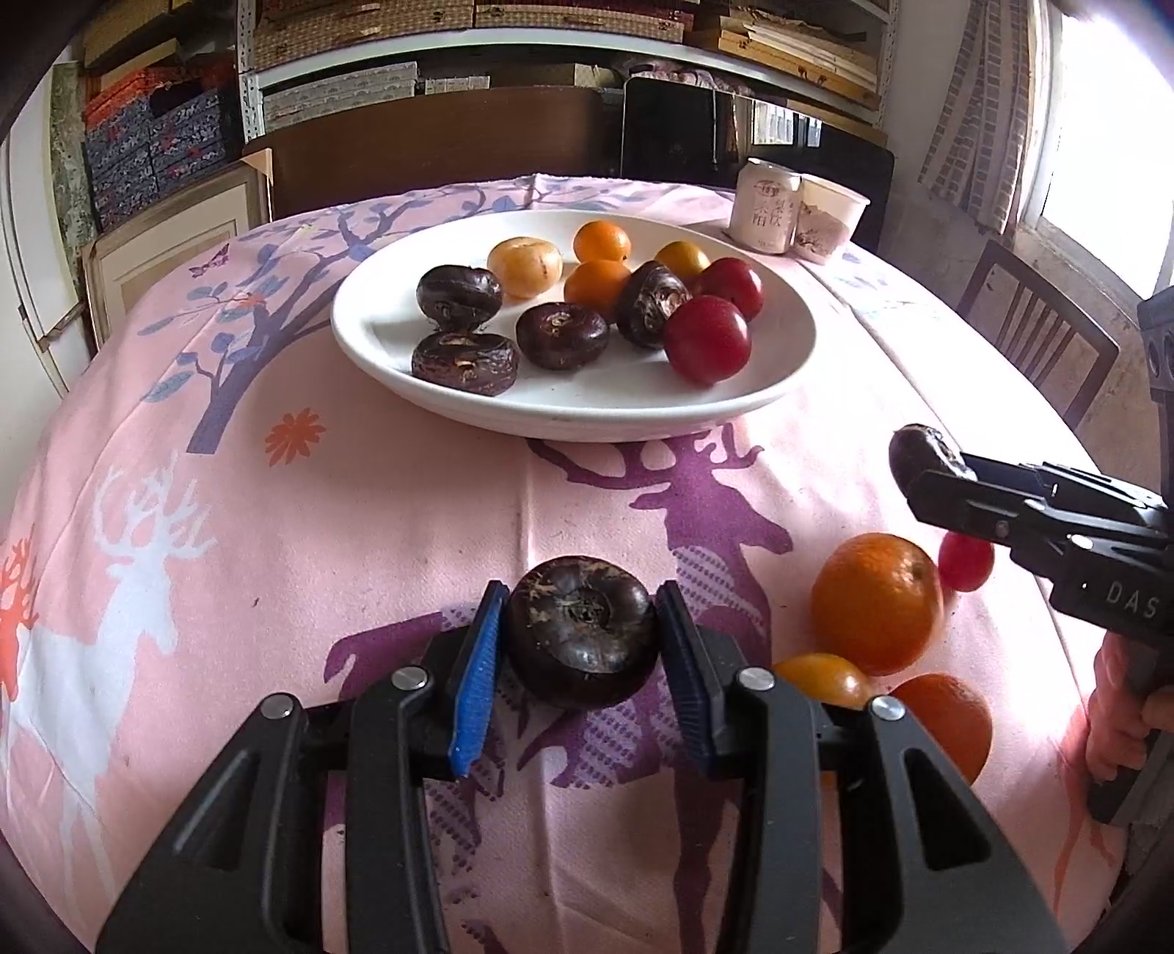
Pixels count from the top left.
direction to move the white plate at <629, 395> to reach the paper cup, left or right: right
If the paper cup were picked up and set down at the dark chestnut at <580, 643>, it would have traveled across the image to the left.
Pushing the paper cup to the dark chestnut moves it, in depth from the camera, closer
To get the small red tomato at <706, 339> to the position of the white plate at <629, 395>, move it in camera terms 1.3 inches to the left, 0.9 inches down and 0.5 inches forward.
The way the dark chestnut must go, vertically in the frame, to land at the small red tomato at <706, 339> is up.
